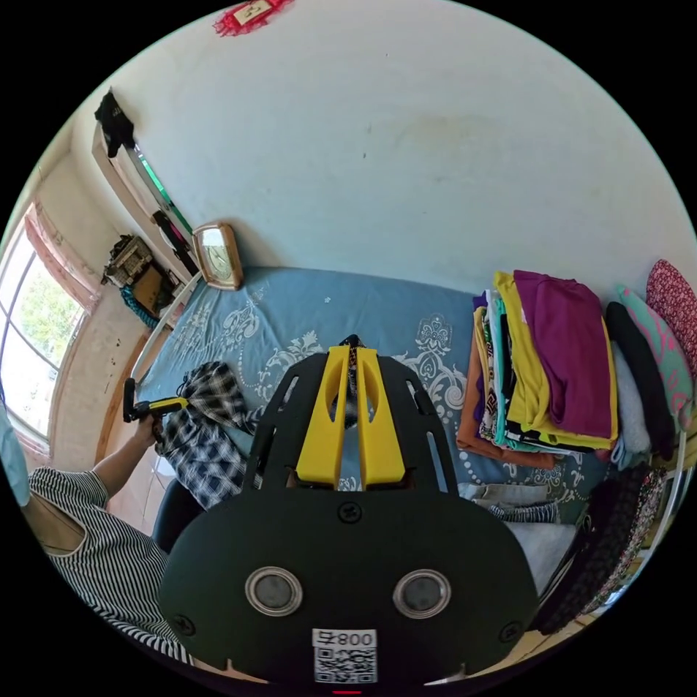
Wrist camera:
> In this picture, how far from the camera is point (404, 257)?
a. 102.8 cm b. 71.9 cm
b
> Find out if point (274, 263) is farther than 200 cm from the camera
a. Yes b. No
b
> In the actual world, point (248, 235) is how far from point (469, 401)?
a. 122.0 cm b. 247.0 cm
a
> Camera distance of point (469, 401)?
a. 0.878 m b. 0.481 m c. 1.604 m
b
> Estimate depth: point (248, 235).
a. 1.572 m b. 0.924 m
b
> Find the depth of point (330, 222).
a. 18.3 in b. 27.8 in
b
